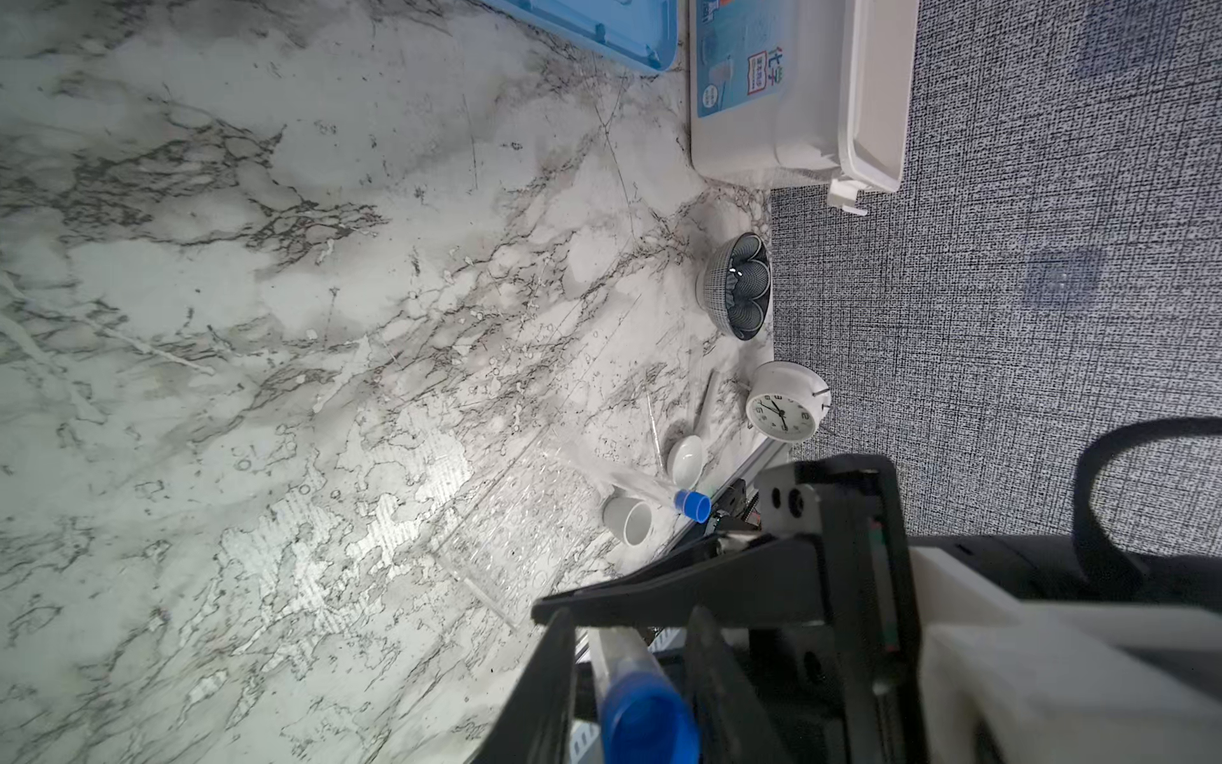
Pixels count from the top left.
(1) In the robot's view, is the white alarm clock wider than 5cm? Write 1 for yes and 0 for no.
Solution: 1
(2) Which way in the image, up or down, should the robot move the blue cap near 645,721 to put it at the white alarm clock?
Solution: up
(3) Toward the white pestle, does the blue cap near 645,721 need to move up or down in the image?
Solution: up
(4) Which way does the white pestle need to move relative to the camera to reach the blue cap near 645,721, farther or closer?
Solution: closer
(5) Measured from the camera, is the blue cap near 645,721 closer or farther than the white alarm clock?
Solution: closer
